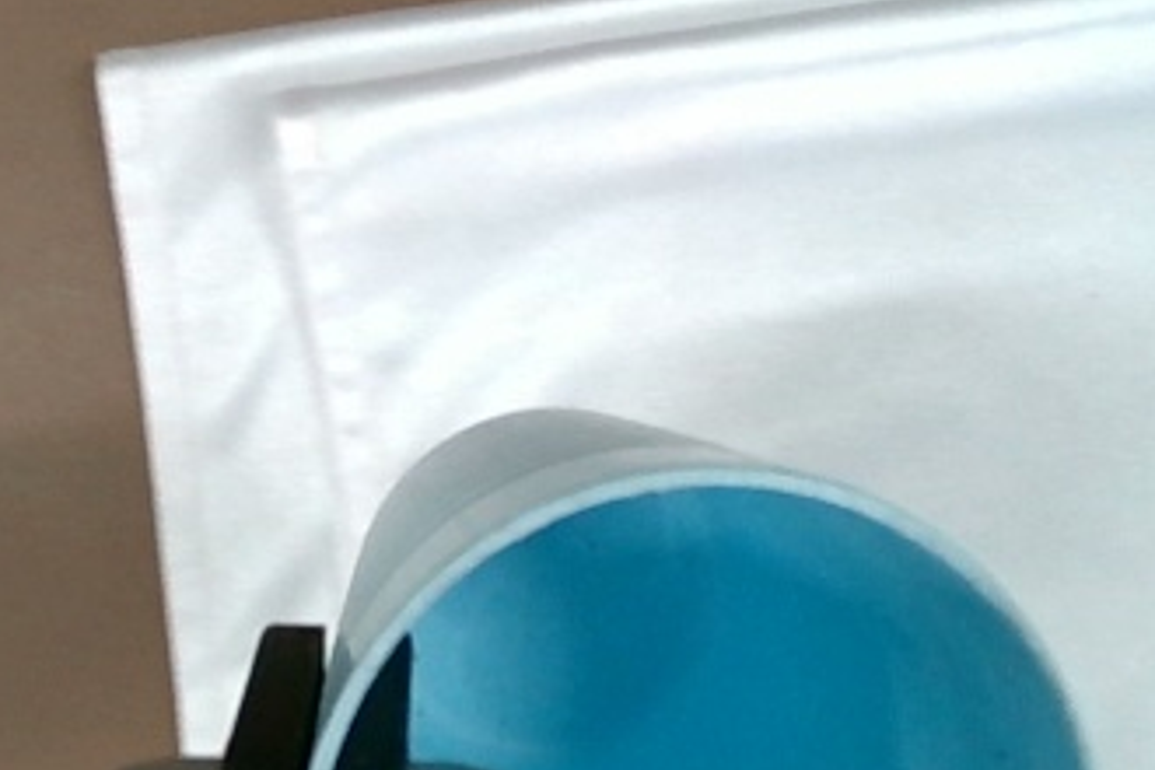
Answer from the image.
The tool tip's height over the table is 17.3 cm.
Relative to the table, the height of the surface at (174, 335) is 0.0 cm.
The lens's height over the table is 33.9 cm.
